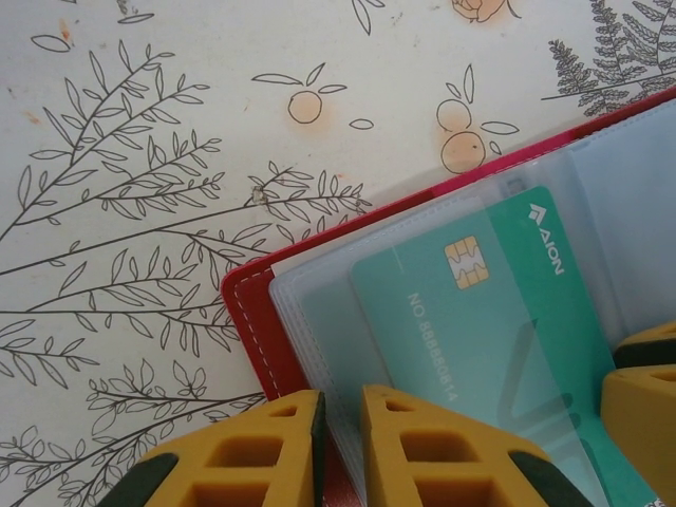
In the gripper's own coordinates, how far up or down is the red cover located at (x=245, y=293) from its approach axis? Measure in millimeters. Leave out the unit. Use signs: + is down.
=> -21
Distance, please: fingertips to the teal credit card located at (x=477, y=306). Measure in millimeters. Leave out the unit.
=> 39
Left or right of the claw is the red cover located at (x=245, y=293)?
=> left
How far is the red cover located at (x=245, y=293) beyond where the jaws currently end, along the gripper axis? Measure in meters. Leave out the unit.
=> 0.015
